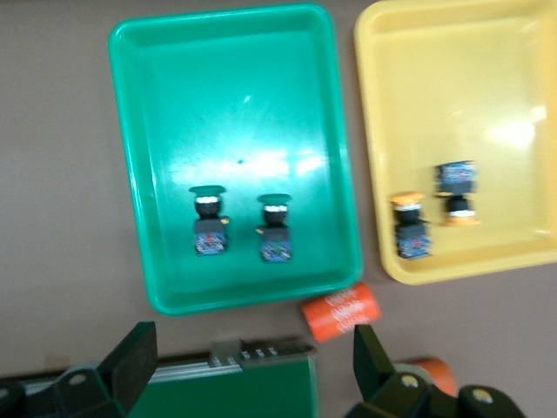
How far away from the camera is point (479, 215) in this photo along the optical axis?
43.6 centimetres

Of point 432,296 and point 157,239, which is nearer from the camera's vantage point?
point 157,239

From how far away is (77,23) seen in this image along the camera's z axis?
384 millimetres

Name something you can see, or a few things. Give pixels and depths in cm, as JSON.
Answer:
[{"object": "green tray", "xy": [140, 157], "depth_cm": 38.5}, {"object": "orange cylinder", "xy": [341, 310], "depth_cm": 39.1}, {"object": "yellow tray", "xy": [383, 104], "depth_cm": 41.4}]

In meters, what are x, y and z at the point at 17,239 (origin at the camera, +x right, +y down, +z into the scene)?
(-0.310, 0.035, 0.393)

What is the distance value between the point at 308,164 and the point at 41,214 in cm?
32.3

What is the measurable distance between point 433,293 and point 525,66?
314mm

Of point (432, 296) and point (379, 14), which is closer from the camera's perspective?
point (379, 14)

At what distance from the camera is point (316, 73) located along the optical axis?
0.41 m

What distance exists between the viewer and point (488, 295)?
1.457 ft

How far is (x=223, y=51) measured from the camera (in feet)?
1.31

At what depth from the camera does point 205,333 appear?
1.370 feet

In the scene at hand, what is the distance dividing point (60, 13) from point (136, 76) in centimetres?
10.9

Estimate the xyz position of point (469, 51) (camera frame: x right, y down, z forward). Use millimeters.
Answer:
(238, -200, 420)

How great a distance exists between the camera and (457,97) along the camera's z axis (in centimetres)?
42.2

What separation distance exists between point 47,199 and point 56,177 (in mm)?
29

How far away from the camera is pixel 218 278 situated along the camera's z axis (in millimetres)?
415
